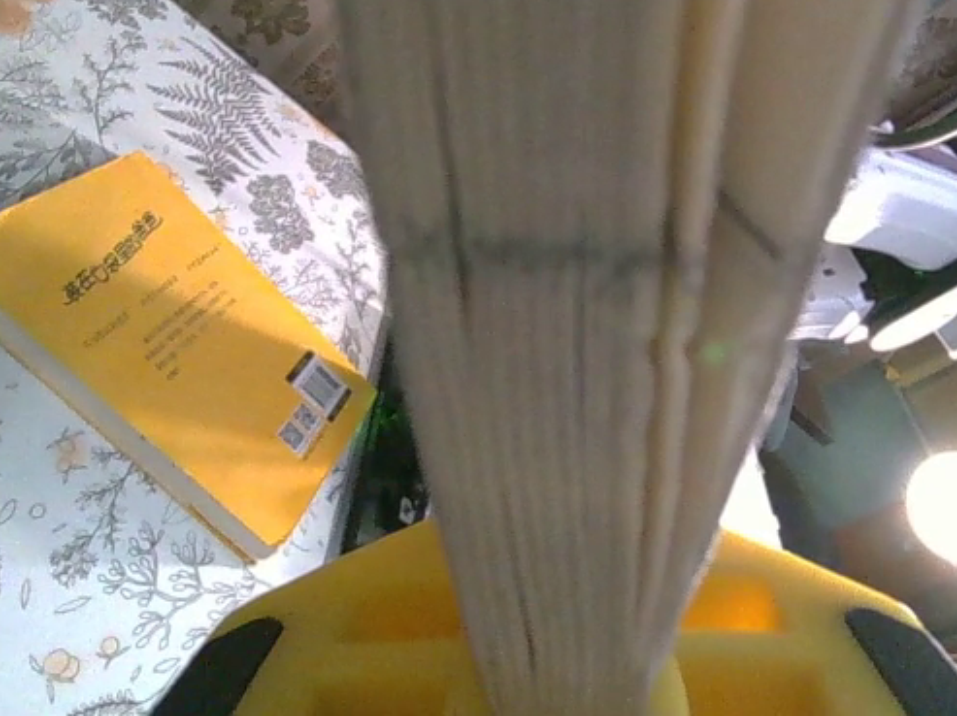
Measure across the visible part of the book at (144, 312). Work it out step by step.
Physical span: about 20.9 cm
Endpoints: (22, 204), (327, 474)
Apparent span = sqrt((327 - 22)^2 + (474 - 204)^2) = 407 px
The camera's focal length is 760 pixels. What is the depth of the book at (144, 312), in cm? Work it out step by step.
Distance = focal length * physical span / apparent span = 760 * 20.9 / 407 = 39.0 cm
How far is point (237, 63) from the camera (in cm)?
59.6
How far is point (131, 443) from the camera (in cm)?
35.6
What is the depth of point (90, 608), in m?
0.313
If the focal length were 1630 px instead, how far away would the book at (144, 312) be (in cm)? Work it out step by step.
Distance = focal length * physical span / apparent span = 1630 * 20.9 / 407 = 83.7 cm
